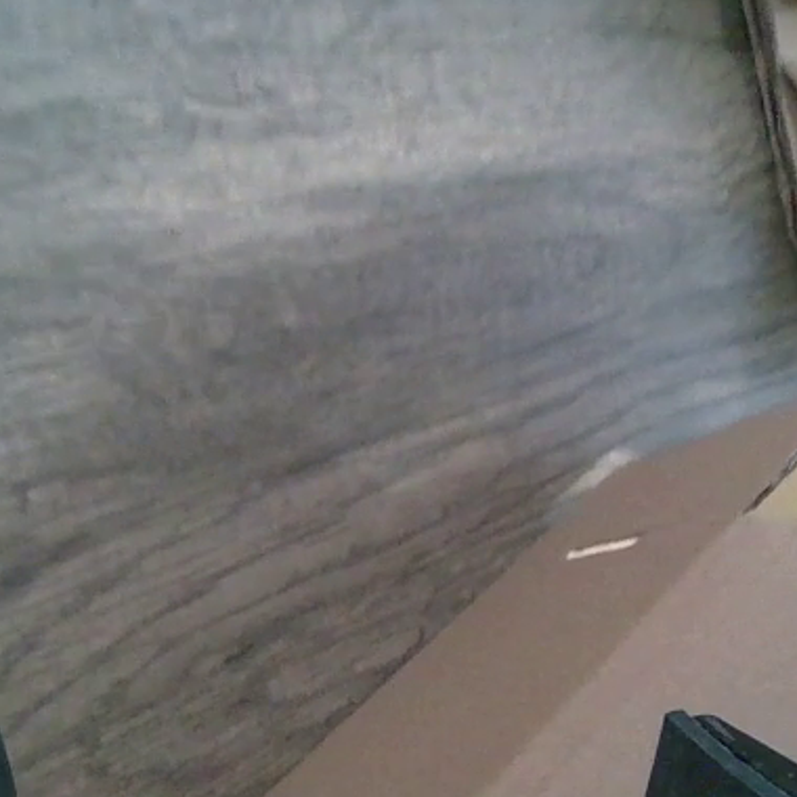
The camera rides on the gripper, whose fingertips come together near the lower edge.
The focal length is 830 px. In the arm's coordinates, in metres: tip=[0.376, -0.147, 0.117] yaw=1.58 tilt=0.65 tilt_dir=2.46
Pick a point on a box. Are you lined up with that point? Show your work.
Box: at (745, 577)
Spot straight below the gripper: (130, 640)
Offset right in the image ~ 0.095 m
Offset up in the image ~ 0.016 m
Image right, in the arm's axes = (cos(yaw), sin(yaw)) = (cos(1.58), sin(1.58)) = (-0.009, 1.000)
Image up, in the arm's axes = (-sin(yaw), cos(yaw)) = (-1.000, -0.009)
Move = offset right * image right + offset up * image up = 0.095 * (-0.009, 1.000) + 0.016 * (-1.000, -0.009) = (-0.017, 0.095) m
Goal = tip + move = (0.376, -0.147) + (-0.017, 0.095) = (0.359, -0.052) m
Length of the move = sqrt((-0.017)**2 + 0.095**2) = 0.097 m
Lined up (within 0.02 m)? 0.097 >= 0.02, so no
